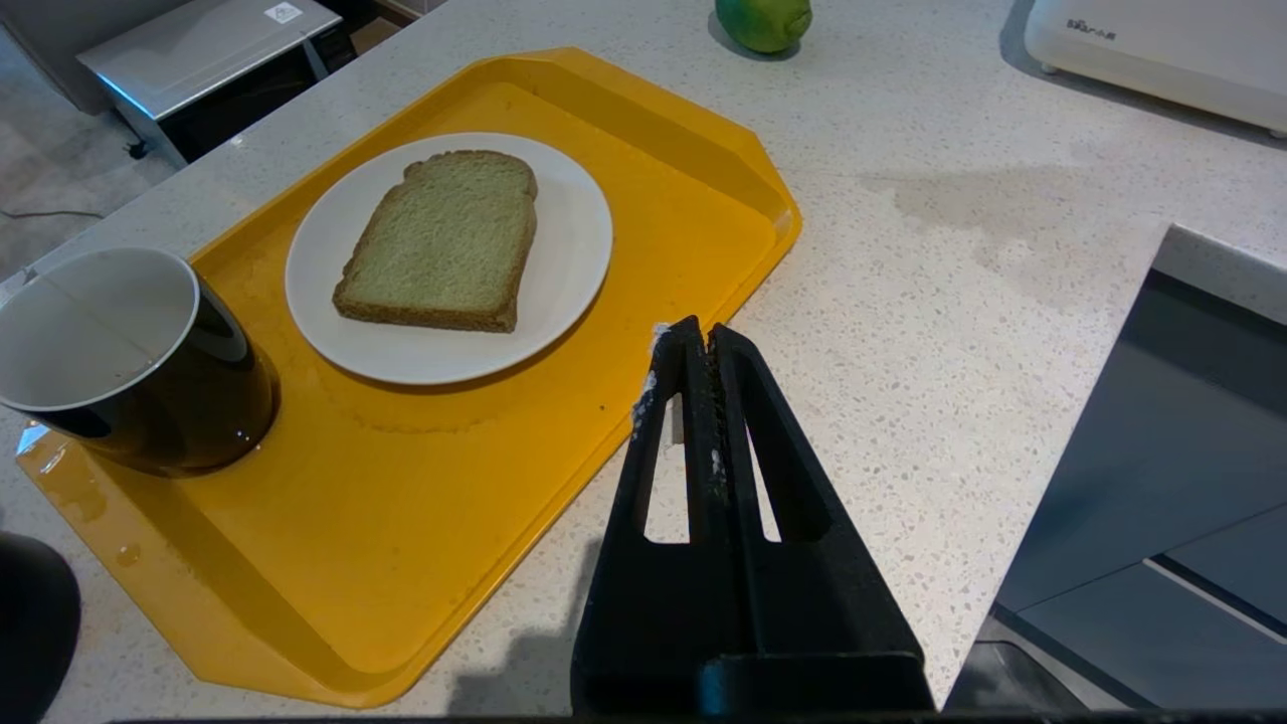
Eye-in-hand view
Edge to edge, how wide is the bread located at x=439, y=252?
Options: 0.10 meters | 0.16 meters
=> 0.10 meters
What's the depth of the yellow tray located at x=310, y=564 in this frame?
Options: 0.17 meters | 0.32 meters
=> 0.32 meters
